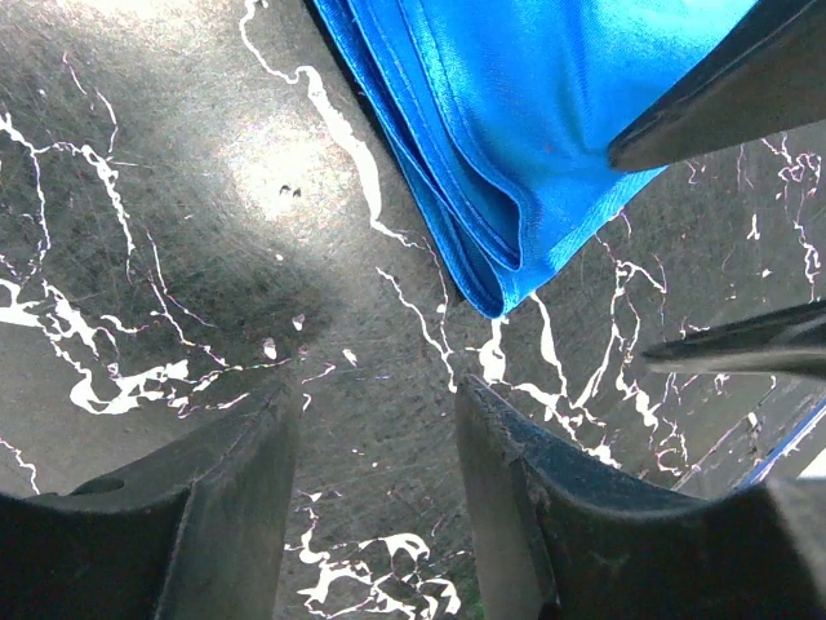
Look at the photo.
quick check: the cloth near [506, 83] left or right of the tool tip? right
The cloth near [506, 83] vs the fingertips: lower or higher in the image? higher
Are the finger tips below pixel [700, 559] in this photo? no
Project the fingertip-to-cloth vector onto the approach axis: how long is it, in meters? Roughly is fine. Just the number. 0.08
